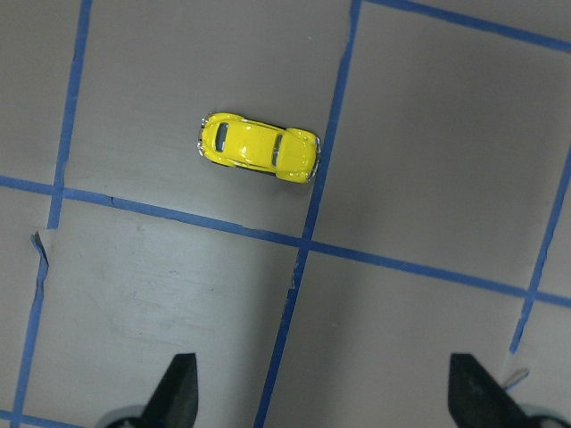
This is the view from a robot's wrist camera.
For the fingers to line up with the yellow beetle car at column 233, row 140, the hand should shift 2.4 inches to the left.
